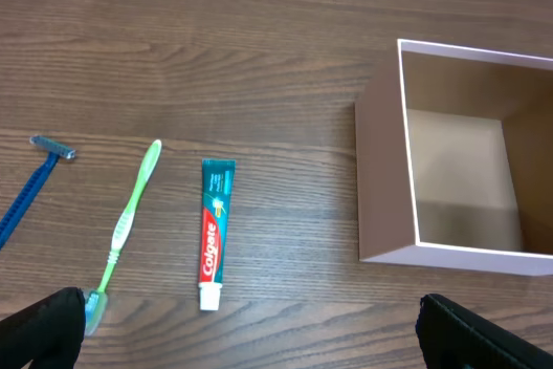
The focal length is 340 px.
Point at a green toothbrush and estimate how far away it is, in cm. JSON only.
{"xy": [97, 299], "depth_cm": 29.6}
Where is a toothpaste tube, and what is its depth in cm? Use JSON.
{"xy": [218, 168], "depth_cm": 34.5}
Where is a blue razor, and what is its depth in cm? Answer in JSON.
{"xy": [58, 150], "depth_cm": 33.0}
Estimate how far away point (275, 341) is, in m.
0.303
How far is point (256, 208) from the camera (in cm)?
34.3
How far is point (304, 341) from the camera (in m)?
0.305
